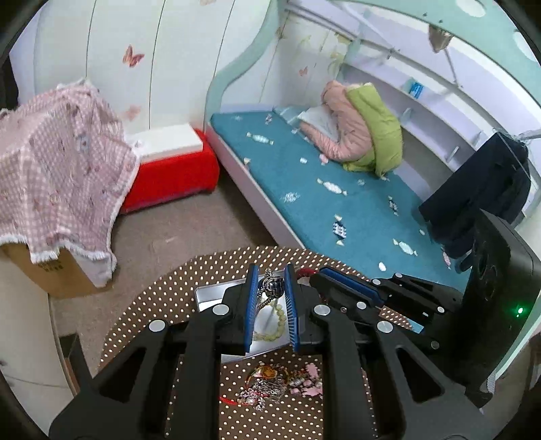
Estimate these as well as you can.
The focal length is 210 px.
Question: Estimate depth: pixel (179, 144).
Answer: About 1021 mm

Question: please estimate depth for pixel (189, 182)
Answer: About 1169 mm

Question: Say which is nearer to the lens: pixel (167, 85) or pixel (337, 49).
Answer: Pixel (167, 85)

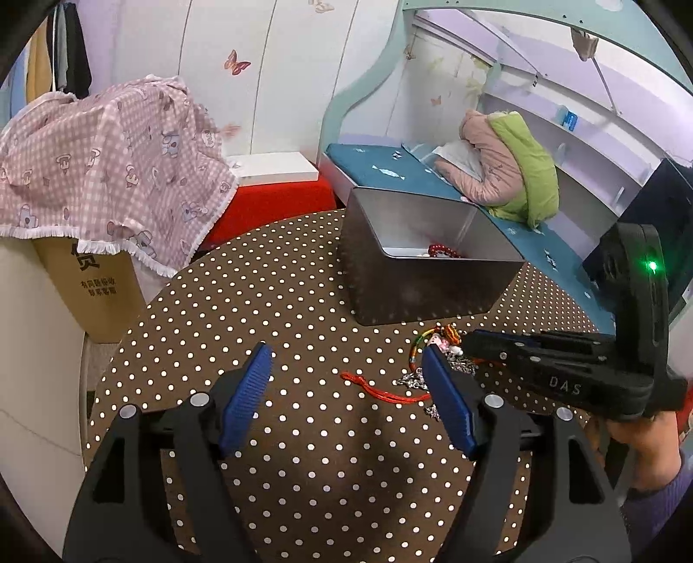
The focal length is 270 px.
Question: Estimate depth: pixel (448, 83).
Answer: About 1294 mm

Question: please estimate depth for pixel (379, 421)
Answer: About 148 mm

Question: Say which is nearer to the lens: pixel (153, 389) or pixel (407, 227).
Answer: Pixel (153, 389)

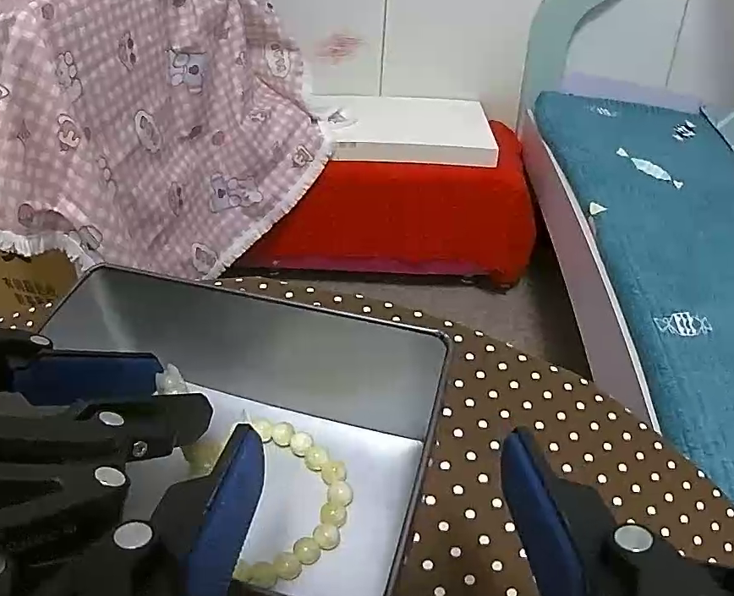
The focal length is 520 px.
Question: Estimate depth: pixel (372, 291).
Answer: About 1325 mm

Question: please estimate depth for pixel (599, 352)
Answer: About 762 mm

Question: Say which is nearer to the lens: pixel (78, 270) or pixel (150, 239).
Answer: Pixel (78, 270)

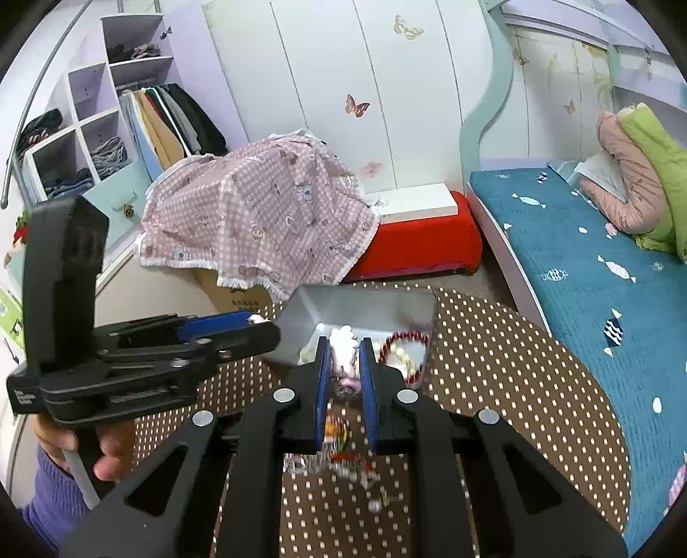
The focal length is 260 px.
Question: Estimate depth: pixel (448, 301).
Answer: About 293 mm

Question: please estimate depth for pixel (450, 115)
Answer: About 1061 mm

Question: Say which is nearer to the lens: pixel (263, 218) or pixel (473, 406).
Answer: Pixel (473, 406)

